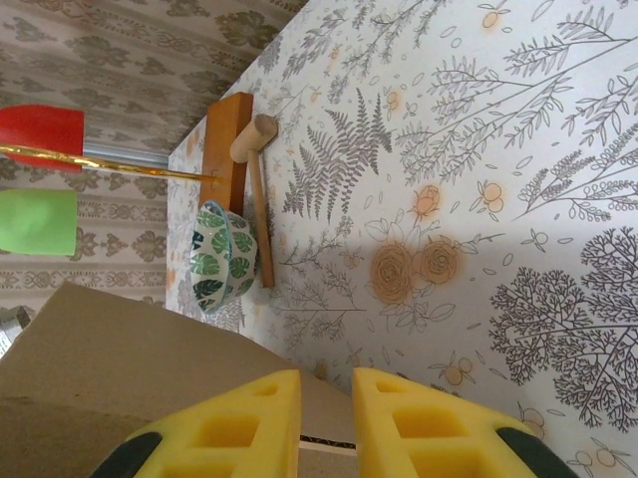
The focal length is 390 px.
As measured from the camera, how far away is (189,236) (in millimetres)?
660

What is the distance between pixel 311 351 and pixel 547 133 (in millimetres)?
250

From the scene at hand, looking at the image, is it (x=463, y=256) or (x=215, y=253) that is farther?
(x=215, y=253)

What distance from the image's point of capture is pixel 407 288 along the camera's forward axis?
0.26 m

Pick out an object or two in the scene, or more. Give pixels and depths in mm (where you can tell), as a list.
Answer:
- bowl (221, 257)
- box (130, 368)
- wooden mallet (257, 189): 423 mm

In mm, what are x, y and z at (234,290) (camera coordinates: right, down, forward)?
(-88, 52, 393)

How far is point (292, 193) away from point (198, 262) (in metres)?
0.16

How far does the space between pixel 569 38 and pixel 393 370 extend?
0.21 meters

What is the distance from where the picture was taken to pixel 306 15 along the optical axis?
0.38 meters

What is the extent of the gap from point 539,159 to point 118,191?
0.83m

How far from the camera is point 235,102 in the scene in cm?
47.2

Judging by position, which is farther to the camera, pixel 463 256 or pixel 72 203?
pixel 72 203

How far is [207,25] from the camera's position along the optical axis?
0.44 metres

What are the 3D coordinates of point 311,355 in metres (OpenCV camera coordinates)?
(-0.009, 0.104, 0.347)

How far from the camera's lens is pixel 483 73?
0.22 m

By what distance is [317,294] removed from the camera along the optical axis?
344mm

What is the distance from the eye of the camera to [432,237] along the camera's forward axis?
244 millimetres

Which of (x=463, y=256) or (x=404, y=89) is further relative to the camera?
(x=404, y=89)
